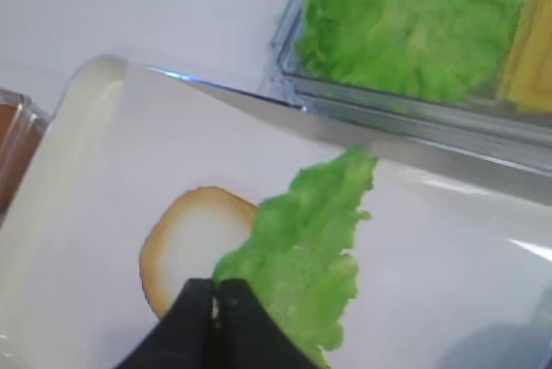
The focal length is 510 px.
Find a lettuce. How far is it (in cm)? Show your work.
Pixel: (429, 38)
Endpoints: (298, 38), (511, 38)
Size in pixels = 511 - 298 = 213 px
Real size: about 11.0 cm
Depth = focal length * real size / size in pixels = 510 * 11.0 / 213 = 26.3 cm
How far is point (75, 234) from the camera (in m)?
0.40
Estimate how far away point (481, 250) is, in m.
0.27
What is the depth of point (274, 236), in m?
0.14
